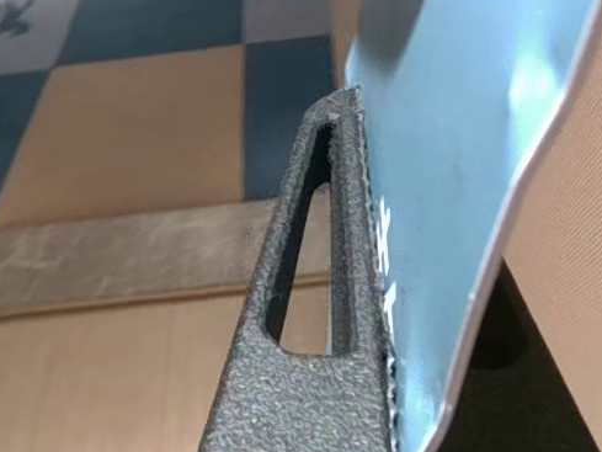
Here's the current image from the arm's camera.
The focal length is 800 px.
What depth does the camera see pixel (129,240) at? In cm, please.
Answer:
152.7 centimetres.
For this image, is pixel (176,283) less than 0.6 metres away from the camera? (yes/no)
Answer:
No.
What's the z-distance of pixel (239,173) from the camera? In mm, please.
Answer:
1653 millimetres.
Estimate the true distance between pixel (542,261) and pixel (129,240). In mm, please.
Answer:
1294 millimetres.
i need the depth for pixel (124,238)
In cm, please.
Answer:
153.6 centimetres.
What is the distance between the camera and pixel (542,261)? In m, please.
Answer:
0.302 metres.
